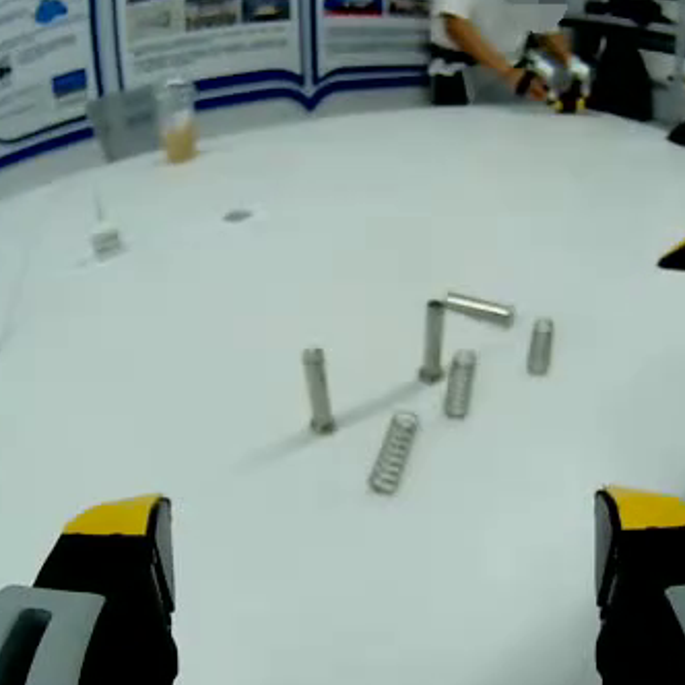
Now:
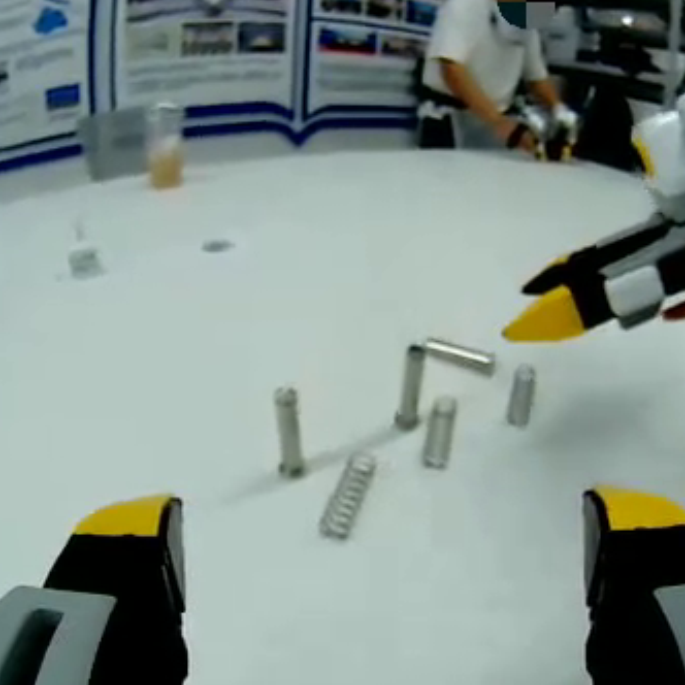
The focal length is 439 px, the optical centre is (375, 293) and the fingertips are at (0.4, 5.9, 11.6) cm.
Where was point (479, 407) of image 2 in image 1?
[499, 357]
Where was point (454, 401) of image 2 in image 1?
[474, 353]
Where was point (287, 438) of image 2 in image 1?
[317, 396]
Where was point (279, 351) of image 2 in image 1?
[304, 314]
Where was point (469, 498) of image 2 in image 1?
[490, 448]
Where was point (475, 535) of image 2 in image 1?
[498, 483]
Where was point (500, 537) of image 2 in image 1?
[521, 485]
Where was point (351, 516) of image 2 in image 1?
[397, 469]
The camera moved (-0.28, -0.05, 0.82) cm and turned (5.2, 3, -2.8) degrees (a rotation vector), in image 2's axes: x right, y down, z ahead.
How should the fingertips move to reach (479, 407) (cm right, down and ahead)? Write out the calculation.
Match in image 1: (499, 357)
Lens distortion: small
With the camera's turn undone = (499, 357) rotated by (-5.2, -3, 2.8) degrees = (472, 403)
Parallax in x = 472 − 479 = -7 px, too small to triangulate
Estimated depth ≈ 29.4 cm
Right of the camera ≈ 7.3 cm
Down from the camera ≈ 8.0 cm
From the fingertips = (right, down, depth) − fingertips = (7.3, 8.0, 29.4) − (0.4, 5.9, 11.6) = (6.9, 2.1, 17.8) cm
Is that point where the fingertips would close? no
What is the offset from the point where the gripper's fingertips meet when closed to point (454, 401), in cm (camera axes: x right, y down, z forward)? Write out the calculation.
Match in image 1: (474, 353)
Lens distortion: small
With the camera's turn undone = (474, 353) rotated by (-5.2, -3, 2.8) degrees = (448, 398)
Parallax in x = 448 − 454 = -6 px, too small to triangulate
Estimated depth ≈ 28.4 cm
Right of the camera ≈ 5.3 cm
Down from the camera ≈ 7.2 cm
From the fingertips = (right, down, depth) − fingertips = (5.3, 7.2, 28.4) − (0.4, 5.9, 11.6) = (4.9, 1.3, 16.8) cm
Is that point where the fingertips would close? no
